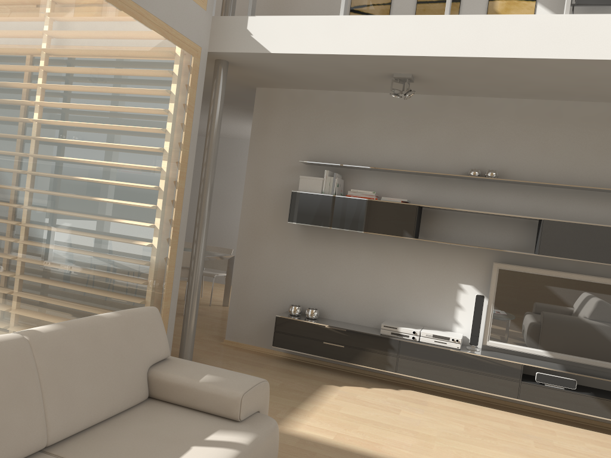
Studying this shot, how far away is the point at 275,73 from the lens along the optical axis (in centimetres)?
487

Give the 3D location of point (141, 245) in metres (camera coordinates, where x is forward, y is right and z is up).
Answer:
(3.93, -1.22, -0.12)

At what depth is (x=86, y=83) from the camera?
3.22m

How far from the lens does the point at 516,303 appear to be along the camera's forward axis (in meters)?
4.56

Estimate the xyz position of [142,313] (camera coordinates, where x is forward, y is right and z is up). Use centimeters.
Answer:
(271, -84, -43)

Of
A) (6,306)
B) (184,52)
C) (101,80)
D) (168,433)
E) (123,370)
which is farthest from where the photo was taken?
(184,52)

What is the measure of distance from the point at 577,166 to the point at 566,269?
2.92 ft

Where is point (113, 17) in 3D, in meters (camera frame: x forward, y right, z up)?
(3.36, -1.22, 1.34)

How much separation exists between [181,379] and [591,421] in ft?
11.9

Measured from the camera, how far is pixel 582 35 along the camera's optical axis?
3527mm

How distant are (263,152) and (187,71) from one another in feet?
4.68

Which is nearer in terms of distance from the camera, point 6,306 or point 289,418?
point 6,306

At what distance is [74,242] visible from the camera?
329 cm

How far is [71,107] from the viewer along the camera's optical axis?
313 centimetres

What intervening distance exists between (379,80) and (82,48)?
249cm

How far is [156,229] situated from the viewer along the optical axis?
4.08 metres

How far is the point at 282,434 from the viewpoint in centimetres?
345

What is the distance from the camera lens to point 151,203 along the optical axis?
157 inches

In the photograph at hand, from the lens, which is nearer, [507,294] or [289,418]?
[289,418]

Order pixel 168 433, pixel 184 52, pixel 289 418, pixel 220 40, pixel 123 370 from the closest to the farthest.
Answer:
pixel 168 433
pixel 123 370
pixel 289 418
pixel 184 52
pixel 220 40

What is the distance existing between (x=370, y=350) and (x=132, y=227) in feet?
7.67

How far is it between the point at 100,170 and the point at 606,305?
13.2ft

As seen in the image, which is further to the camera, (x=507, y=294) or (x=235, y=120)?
(x=235, y=120)
